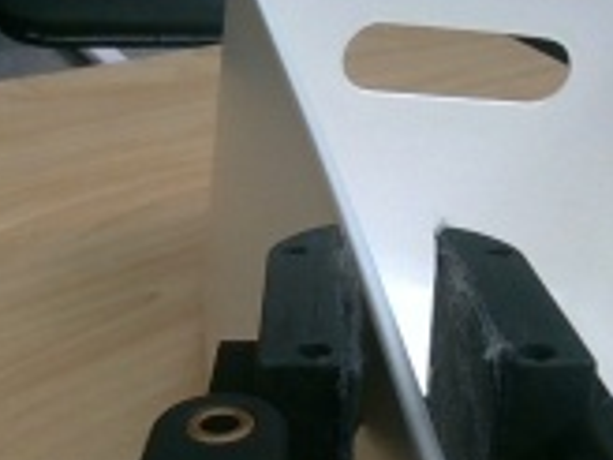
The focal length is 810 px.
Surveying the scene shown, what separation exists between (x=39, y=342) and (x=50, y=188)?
100mm

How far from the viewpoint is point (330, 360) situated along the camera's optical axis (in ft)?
0.26

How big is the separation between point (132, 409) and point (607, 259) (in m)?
0.19

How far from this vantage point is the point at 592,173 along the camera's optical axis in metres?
0.32

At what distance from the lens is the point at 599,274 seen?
32.0cm

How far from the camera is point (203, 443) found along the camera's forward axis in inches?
2.74

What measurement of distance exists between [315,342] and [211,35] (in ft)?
3.26

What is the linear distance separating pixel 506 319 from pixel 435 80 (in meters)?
0.47

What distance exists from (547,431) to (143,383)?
0.22m

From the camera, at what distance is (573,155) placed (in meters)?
0.32

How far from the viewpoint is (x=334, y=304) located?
0.09 m

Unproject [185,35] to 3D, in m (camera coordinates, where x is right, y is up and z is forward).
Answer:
(-0.150, 0.239, 1.019)

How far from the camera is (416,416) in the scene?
8.3cm

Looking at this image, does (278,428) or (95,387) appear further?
(95,387)

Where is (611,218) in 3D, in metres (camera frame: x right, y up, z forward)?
(0.119, 0.004, 0.317)

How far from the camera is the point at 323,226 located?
0.393 feet

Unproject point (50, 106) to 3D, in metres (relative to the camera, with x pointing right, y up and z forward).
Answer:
(-0.132, 0.063, 0.424)

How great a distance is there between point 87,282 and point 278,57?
17.5 centimetres

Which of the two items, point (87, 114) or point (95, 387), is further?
point (87, 114)

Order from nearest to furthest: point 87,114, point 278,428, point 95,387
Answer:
point 278,428 < point 95,387 < point 87,114

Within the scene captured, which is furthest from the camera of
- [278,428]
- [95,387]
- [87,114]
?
[87,114]

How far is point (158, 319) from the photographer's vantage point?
11.95 inches
